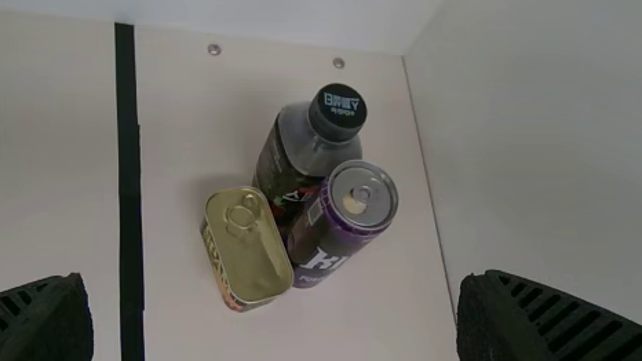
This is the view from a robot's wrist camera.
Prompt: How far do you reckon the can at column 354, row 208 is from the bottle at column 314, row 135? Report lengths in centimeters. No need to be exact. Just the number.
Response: 7

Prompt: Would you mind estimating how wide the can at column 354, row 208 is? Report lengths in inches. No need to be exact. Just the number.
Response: 2

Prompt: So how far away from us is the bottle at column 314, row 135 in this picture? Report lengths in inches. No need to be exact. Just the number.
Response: 16

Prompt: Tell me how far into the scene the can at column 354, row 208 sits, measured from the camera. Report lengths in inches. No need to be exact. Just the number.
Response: 15

